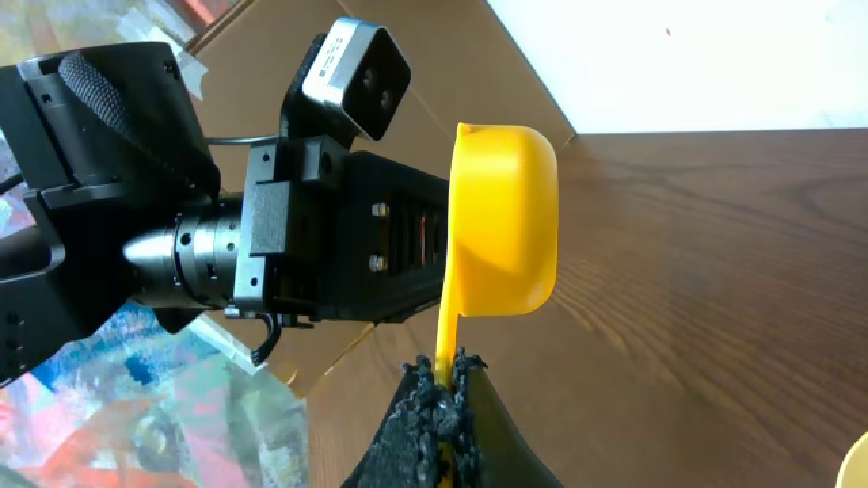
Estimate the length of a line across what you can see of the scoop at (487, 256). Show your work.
Real span ≈ 2.8 cm
Opposite edges: (448, 254), (556, 262)
Span in pixels = √((556 - 448)² + (262 - 254)²) = 108 px
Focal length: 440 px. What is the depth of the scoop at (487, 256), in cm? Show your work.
Distance = focal length · real span / span in pixels = 440 · 2.8 / 108 = 11.4 cm
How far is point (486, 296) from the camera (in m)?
0.114
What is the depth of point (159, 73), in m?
0.183
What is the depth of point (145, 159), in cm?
18.3
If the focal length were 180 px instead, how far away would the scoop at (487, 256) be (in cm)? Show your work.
Distance = focal length · real span / span in pixels = 180 · 2.8 / 108 = 4.7 cm
